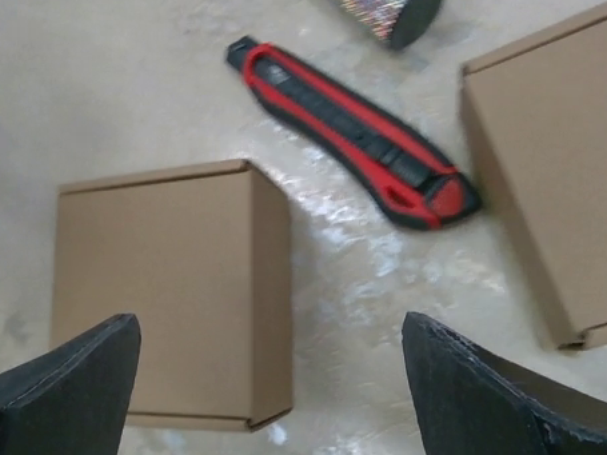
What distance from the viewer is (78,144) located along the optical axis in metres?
0.33

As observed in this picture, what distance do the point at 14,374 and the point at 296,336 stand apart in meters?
0.18

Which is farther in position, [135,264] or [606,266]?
[135,264]

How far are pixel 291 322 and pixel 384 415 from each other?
6.4 centimetres

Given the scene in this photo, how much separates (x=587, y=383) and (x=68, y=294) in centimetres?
23.3

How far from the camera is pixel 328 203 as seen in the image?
0.28 meters

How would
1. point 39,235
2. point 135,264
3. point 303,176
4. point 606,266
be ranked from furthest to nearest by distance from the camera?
point 39,235 > point 303,176 > point 135,264 > point 606,266

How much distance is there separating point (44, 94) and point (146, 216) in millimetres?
181

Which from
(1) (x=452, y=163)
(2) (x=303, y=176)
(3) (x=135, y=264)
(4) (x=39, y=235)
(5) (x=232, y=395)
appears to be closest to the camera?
(5) (x=232, y=395)

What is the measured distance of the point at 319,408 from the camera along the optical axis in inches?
9.98

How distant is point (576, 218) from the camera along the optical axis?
7.18 inches

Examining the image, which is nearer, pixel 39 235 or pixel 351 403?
pixel 351 403

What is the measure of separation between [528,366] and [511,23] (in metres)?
0.17

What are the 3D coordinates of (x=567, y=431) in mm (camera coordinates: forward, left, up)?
(70, -35, -27)

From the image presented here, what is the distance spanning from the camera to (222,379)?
0.675 feet

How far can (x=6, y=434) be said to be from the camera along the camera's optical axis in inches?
2.94

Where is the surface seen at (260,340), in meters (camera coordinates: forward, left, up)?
(0.218, 0.018, -0.048)

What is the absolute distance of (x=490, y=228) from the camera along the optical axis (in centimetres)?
25.1

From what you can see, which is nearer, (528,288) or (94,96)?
(528,288)

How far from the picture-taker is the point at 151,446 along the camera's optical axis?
0.896ft

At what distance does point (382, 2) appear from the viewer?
256 millimetres

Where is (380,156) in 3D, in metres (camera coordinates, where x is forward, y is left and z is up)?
(0.254, -0.036, 0.033)
